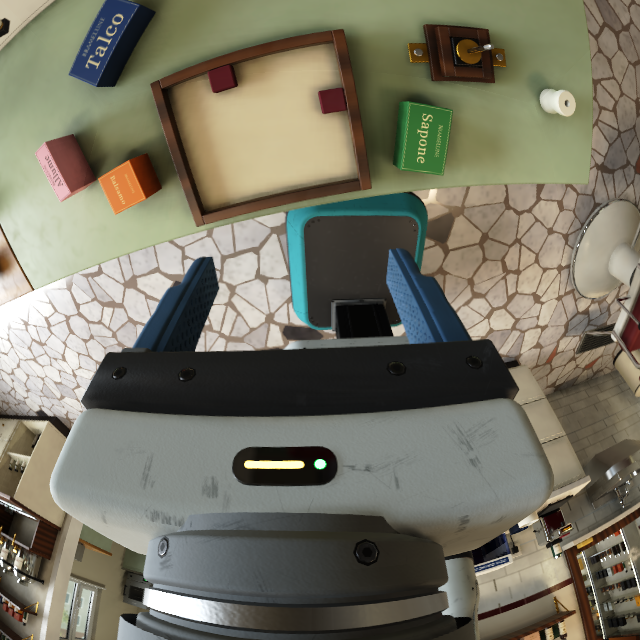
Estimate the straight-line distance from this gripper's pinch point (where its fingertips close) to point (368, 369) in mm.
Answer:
99

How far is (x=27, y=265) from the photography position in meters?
0.377

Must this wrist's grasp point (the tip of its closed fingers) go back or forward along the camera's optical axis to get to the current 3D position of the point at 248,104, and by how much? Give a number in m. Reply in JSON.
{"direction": "forward", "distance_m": 0.113}

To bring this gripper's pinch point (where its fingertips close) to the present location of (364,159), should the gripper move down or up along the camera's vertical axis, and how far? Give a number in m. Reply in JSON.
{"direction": "up", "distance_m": 0.143}

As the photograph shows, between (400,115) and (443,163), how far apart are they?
71 millimetres

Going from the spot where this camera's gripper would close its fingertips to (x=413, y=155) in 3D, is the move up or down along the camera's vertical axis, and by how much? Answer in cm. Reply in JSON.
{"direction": "up", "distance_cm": 14.6}

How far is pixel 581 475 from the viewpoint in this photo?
96.3 cm

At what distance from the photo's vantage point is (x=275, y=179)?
32.9cm

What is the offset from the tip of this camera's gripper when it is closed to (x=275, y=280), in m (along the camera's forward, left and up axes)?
(1.134, 0.174, 0.136)

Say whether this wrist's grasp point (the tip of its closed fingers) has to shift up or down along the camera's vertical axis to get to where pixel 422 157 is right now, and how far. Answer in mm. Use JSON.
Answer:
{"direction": "up", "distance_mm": 145}

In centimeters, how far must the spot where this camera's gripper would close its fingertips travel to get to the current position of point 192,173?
25.0

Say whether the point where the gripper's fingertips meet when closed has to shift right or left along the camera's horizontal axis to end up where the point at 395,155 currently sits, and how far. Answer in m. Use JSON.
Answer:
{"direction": "right", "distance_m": 0.095}

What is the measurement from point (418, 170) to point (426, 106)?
0.072 meters

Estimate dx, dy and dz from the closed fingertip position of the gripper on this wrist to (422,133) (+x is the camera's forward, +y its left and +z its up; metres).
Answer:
(0.117, -0.116, 0.166)

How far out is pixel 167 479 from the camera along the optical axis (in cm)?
4.9

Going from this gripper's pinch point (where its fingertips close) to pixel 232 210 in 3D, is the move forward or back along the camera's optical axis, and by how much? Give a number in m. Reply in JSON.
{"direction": "forward", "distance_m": 0.173}

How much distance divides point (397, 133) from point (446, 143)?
5.6 cm

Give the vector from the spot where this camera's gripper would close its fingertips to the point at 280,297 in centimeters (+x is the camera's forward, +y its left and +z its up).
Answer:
(118.6, 15.9, 6.9)

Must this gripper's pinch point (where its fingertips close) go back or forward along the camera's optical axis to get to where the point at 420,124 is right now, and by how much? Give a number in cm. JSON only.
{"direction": "forward", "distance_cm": 11.2}

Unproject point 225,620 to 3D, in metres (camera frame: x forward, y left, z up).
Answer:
(0.027, 0.012, -0.039)
